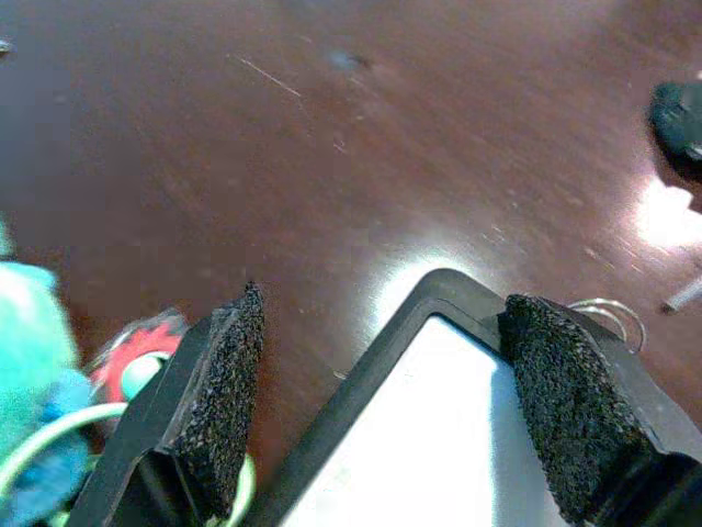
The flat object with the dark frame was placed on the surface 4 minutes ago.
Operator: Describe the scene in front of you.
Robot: I see a shiny, scratched dark brown surface with light reflecting off it. Between and beneath my two dark, rough-padded fingers is a flat object with a dark frame and a white face, with a metal ring near it. Soft-looking teal and blue material with a red piece and a pale green loop is at the left, and a dark object is partly visible at the right.
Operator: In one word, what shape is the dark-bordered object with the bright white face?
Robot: Rectangular
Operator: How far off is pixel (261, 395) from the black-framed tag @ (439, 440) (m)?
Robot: 0.042 meters.
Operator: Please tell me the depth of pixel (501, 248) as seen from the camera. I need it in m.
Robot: 0.130 meters.
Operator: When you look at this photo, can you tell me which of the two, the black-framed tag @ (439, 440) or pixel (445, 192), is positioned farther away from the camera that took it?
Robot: Pixel (445, 192).
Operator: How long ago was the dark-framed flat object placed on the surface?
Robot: 4 minutes ago
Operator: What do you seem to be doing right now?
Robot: I seem to be reaching to grasp the flat, dark-framed object by its edge.
